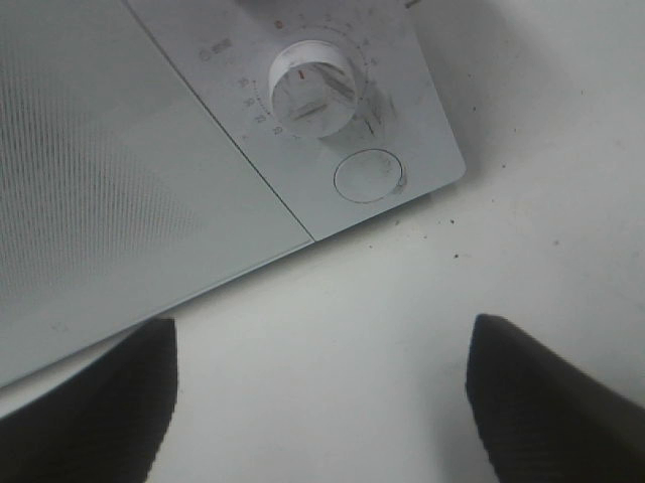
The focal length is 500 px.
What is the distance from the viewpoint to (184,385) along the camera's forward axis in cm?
30.1

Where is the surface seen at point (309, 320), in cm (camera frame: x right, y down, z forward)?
(-0.7, 5.6, 28.4)

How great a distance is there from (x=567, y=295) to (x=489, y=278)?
0.117 ft

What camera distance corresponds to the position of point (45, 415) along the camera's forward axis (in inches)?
2.98

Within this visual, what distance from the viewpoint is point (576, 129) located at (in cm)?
27.3

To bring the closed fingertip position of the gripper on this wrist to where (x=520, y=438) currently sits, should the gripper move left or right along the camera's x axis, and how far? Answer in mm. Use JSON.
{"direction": "right", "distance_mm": 37}

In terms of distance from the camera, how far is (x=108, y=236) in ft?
0.875

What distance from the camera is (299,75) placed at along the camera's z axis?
0.199m

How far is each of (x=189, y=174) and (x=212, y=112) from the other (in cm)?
3.7

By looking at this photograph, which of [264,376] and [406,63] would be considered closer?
[406,63]

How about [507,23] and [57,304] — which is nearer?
[57,304]

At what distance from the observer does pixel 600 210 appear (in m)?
0.235

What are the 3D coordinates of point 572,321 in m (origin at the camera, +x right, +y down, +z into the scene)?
(0.104, 0.041, 0.210)

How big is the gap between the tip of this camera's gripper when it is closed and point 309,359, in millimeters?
152

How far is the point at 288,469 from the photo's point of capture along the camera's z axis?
0.771 ft

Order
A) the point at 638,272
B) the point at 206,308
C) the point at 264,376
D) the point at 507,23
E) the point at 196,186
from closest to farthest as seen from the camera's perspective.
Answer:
1. the point at 638,272
2. the point at 196,186
3. the point at 264,376
4. the point at 206,308
5. the point at 507,23

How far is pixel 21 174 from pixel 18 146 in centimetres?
1.5

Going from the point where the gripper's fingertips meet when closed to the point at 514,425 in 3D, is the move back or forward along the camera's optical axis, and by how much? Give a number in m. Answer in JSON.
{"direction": "back", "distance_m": 0.022}

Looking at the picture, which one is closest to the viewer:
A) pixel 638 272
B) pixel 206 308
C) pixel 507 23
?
pixel 638 272

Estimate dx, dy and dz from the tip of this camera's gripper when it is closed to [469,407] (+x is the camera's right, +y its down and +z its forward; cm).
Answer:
(6.1, 4.6, 9.0)

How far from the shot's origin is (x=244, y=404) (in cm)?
27.1

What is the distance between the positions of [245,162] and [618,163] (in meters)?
0.181

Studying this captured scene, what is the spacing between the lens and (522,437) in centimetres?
9.5

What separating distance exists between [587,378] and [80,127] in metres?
0.215

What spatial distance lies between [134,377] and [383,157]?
18.3 centimetres

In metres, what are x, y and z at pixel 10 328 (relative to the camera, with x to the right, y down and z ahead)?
(-0.186, 0.064, 0.303)

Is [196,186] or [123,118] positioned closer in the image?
[123,118]
